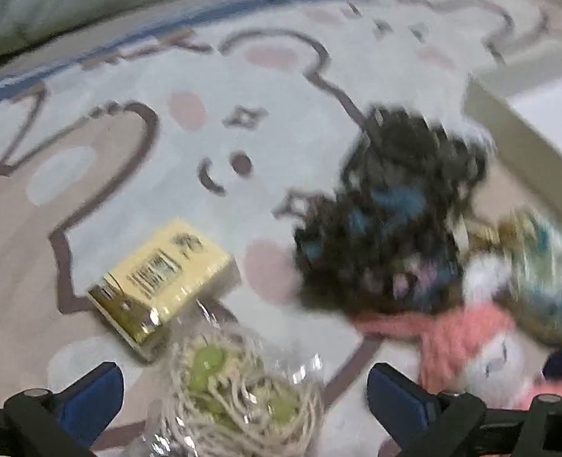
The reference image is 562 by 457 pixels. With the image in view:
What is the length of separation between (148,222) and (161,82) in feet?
0.512

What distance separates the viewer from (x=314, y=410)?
0.185m

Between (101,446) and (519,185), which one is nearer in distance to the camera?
(101,446)

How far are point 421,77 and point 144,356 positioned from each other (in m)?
0.342

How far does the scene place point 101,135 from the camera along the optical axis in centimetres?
33.8

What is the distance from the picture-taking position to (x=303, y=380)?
0.667 feet

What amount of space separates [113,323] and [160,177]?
122mm

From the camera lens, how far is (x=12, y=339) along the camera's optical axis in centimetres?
23.4

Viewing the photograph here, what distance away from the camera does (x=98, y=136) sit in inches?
13.26

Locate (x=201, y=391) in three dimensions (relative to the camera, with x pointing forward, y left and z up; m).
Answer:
(0.170, 0.032, -0.066)

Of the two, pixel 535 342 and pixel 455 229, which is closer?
pixel 535 342

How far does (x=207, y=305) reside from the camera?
24.5 cm

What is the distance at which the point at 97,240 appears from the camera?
0.914 feet

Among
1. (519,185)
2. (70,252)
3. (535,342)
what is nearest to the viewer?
(535,342)

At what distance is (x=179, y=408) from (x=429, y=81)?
0.359 metres

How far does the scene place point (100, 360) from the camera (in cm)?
22.8

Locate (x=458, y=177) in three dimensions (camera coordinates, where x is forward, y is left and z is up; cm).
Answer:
(26.0, -11.1, 3.3)

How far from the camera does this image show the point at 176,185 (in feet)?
0.996

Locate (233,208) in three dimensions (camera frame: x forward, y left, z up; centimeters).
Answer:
(28.9, 3.1, 1.3)

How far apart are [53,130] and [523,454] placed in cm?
39.2

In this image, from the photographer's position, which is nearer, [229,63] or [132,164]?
[132,164]

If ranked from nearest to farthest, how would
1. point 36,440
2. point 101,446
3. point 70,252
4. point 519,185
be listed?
1. point 36,440
2. point 101,446
3. point 70,252
4. point 519,185

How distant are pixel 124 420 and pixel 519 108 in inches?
15.99
